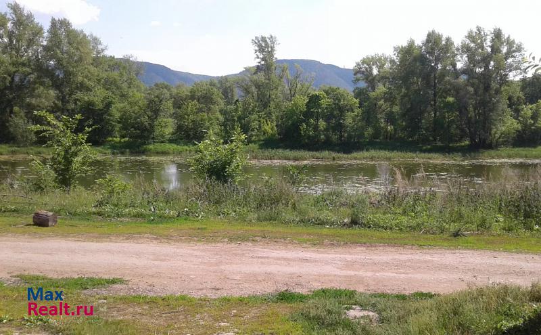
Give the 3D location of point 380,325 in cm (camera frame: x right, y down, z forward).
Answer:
(152, 219, 573)

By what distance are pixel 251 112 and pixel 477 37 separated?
34.4m

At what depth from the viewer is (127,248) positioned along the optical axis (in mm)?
10375

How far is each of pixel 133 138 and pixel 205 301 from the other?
58.2 metres

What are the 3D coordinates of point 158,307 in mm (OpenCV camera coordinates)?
(-1779, 2226, 6598)

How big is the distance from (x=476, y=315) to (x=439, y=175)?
1168 inches

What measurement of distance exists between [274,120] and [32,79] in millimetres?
36067

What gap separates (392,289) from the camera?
7574mm

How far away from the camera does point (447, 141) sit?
58.7 meters

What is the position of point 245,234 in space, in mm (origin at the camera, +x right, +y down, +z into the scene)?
(-727, 1973, 12227)

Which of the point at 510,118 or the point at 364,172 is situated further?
the point at 510,118

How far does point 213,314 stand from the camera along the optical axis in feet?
20.7

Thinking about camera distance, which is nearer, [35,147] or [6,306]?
[6,306]

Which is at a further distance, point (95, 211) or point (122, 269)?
point (95, 211)

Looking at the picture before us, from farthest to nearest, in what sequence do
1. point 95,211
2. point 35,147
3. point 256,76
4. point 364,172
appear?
point 256,76 → point 35,147 → point 364,172 → point 95,211

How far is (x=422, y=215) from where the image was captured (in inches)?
579

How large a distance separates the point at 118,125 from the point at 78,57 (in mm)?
11361

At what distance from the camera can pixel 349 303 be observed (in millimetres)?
6715

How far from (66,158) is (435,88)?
54.4 m

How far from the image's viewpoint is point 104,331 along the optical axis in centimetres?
550

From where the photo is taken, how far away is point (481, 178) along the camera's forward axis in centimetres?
3052

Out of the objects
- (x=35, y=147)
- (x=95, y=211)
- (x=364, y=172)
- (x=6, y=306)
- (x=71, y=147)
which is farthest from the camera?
(x=35, y=147)

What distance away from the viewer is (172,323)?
598 cm
